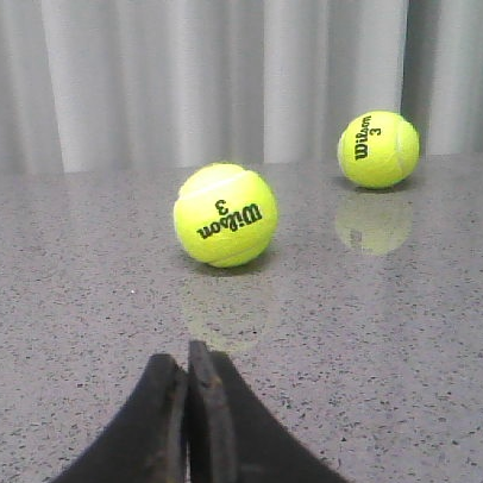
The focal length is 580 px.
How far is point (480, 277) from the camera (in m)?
0.353
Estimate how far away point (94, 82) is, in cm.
62.0
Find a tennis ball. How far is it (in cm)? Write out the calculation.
Position in the image: (225, 207)
Opposite edges: (207, 263), (242, 167)
Span in the image = sqrt((242 - 207)^2 + (263 - 167)^2) = 102 px
Actual span ≈ 6.5 cm
Depth = focal length * actual span / span in the image = 580 * 6.5 / 102 = 37.0 cm
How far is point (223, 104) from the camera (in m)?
0.628
